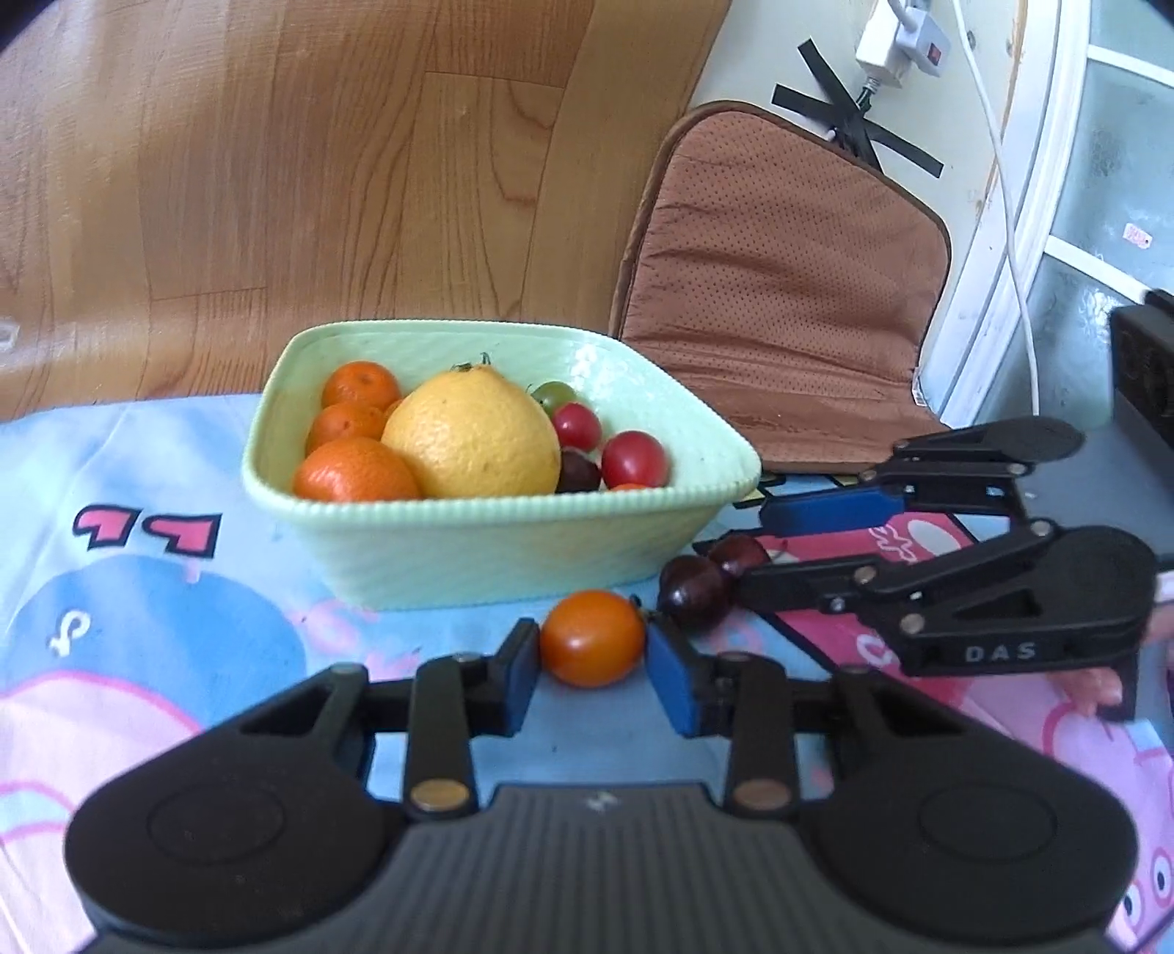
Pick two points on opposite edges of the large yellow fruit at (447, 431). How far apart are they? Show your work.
Physical span ≈ 5.7 cm
Edges: (383, 435), (552, 427)
Span in the image = √((552 - 383)² + (435 - 427)²) = 169 px
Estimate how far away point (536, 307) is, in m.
0.366
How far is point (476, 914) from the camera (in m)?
0.039
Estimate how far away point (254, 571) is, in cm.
16.2
